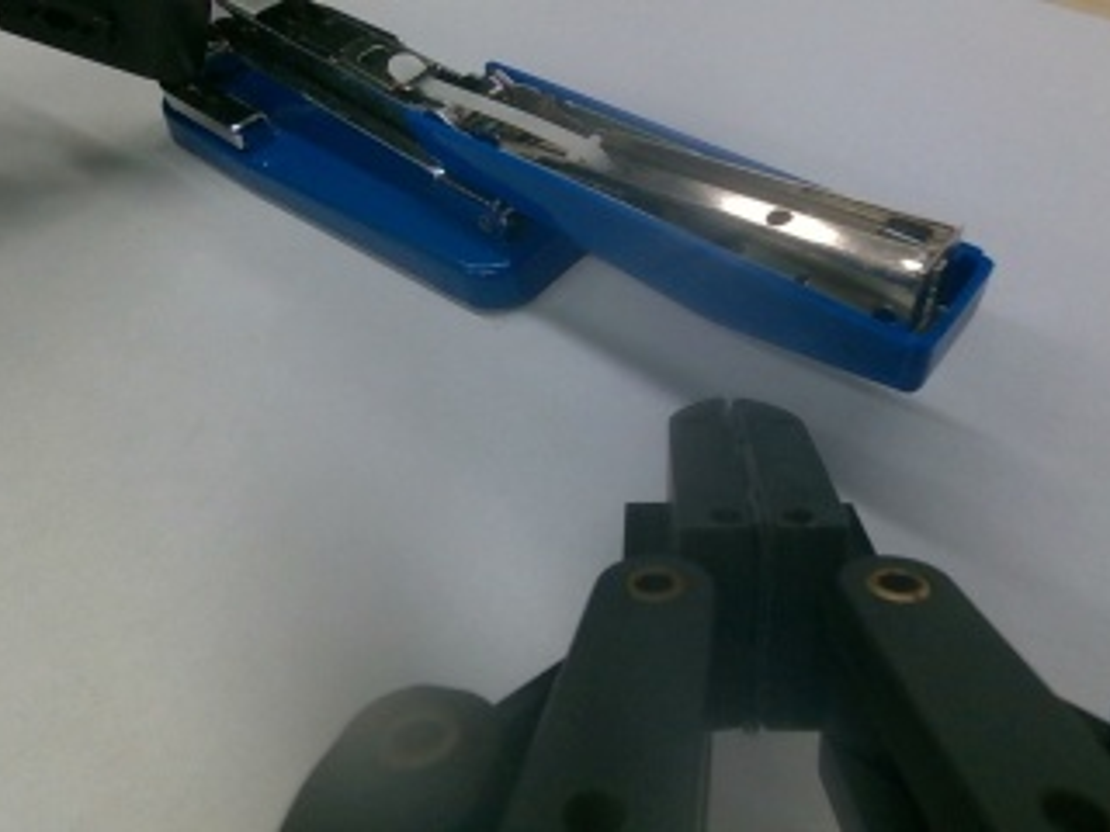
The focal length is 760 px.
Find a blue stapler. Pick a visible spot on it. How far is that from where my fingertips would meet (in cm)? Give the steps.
Where the fingertips would meet: pixel (721, 458), depth ~ 11.2 cm
Blue stapler: pixel (480, 175), depth ~ 15.3 cm
Forward = object depth - fingertip depth = 15.3 - 11.2 = 4.1 cm
Right of the fingertips ~ -4.6 cm
Down from the fingertips ~ -5.5 cm
Straight-line distance = sqrt(forward**2 + right**2 + down**2) = sqrt(4.1**2 + (-4.6)**2 + (-5.5)**2) = 8.3 cm
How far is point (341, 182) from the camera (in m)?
0.175
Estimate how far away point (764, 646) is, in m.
0.076
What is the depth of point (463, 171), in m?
0.155
